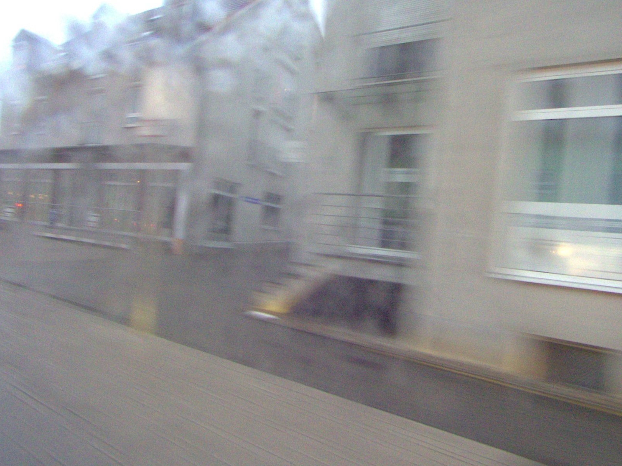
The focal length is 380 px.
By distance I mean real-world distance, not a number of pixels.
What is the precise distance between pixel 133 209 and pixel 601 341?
47.5 ft

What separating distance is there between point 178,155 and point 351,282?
857 cm

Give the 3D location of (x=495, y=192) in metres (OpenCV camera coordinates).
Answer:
(2.29, -0.48, 4.87)

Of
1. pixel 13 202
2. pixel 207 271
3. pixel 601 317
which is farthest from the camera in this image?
pixel 13 202

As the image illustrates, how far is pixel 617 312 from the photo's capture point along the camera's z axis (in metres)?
4.26

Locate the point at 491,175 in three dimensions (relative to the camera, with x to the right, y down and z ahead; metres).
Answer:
(2.25, -0.69, 4.89)

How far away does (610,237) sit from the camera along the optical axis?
440 cm

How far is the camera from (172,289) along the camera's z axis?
7.33 meters

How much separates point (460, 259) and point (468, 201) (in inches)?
28.4

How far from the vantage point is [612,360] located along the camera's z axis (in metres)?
4.36

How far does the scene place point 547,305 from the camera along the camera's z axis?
454 centimetres

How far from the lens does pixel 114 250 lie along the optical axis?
41.7 feet

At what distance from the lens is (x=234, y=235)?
15632mm

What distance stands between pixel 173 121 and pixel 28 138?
1807 centimetres

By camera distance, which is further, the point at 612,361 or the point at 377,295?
the point at 377,295

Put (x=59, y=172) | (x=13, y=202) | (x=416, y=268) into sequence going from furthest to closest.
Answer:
(x=13, y=202)
(x=59, y=172)
(x=416, y=268)

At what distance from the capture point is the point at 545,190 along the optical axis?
489 centimetres

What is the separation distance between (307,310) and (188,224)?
7.12 metres

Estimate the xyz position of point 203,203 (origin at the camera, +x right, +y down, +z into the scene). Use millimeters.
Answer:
(-3894, -1016, 13798)

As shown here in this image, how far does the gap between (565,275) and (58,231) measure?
15595mm

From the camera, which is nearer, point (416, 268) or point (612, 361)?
point (612, 361)

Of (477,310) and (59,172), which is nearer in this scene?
(477,310)

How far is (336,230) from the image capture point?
7.96 m
